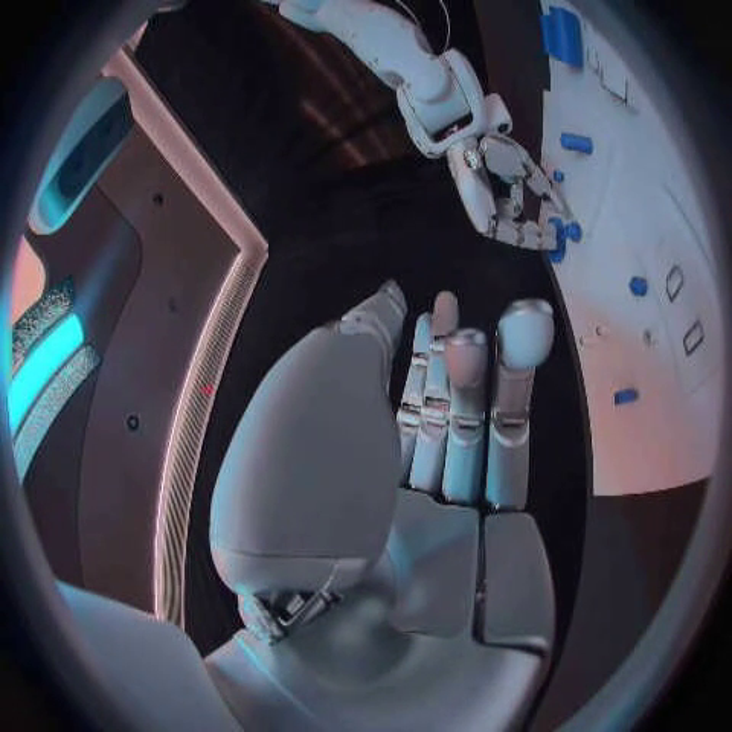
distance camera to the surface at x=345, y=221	123 centimetres
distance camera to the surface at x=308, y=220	146 centimetres
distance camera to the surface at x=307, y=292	113 centimetres
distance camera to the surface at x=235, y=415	102 centimetres
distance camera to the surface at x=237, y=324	130 centimetres
